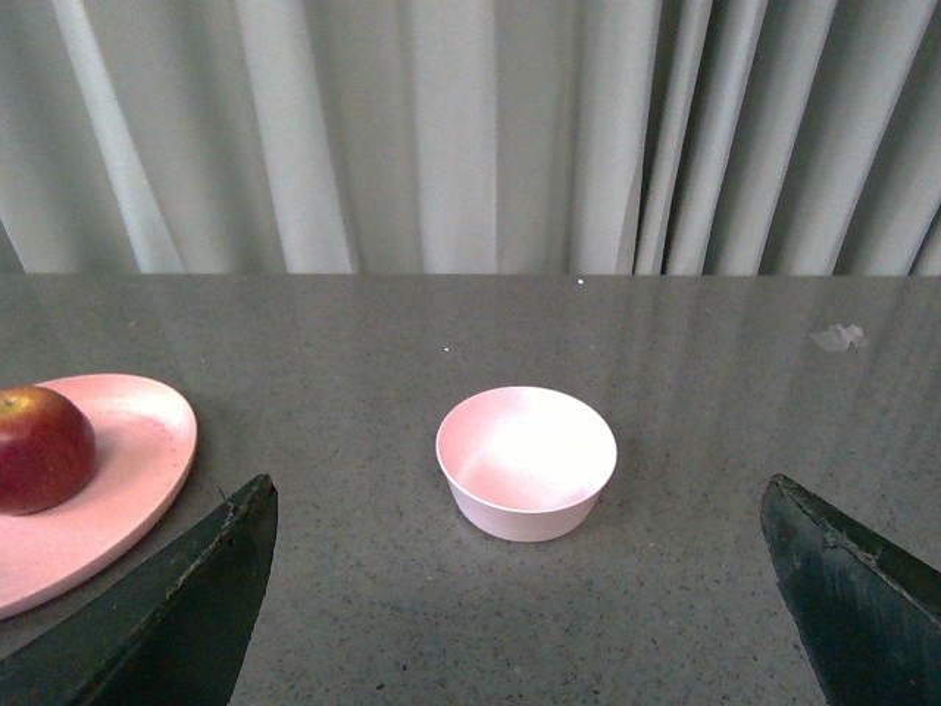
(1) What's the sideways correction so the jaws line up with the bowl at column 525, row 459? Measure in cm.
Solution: Roughly 3.3 cm right for the bowl at column 525, row 459.
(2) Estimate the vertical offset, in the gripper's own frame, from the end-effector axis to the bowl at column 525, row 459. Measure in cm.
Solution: You'd move 22.0 cm down.
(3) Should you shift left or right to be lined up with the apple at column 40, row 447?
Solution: Pretty sure it's left.
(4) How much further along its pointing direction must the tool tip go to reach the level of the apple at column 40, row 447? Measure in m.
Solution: Around 0.223 m to go.
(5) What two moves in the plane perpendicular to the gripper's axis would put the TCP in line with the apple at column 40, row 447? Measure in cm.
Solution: Shift 29.1 cm left and 17.0 cm down.
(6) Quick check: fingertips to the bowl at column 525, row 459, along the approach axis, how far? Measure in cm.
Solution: 27.4 cm more.
